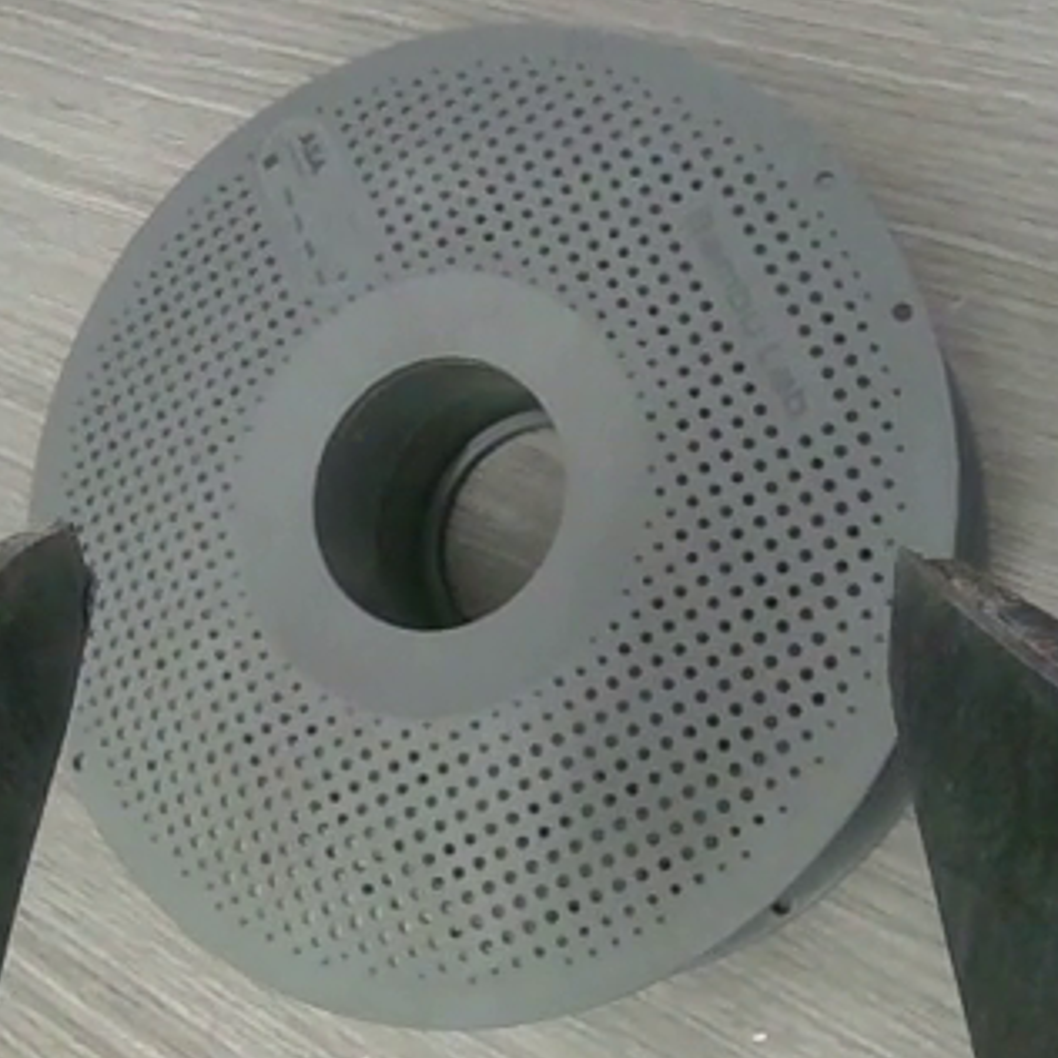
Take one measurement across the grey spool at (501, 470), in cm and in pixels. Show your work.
Actual span ≈ 19.4 cm
Edge pixels: (444, 37), (574, 1010)
Span in the image = √((574 − 444)² + (1010 − 37)²) = 982 px
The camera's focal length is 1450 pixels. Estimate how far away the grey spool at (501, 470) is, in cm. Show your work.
Depth = focal length × actual span ÷ span in the image = 1450 × 19.4 ÷ 982 = 28.6 cm
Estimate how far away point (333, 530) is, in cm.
30.1
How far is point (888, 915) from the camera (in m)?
0.30
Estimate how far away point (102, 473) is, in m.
0.32
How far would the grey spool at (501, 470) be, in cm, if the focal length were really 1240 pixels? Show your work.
Depth = focal length × actual span ÷ span in the image = 1240 × 19.4 ÷ 982 = 24.5 cm
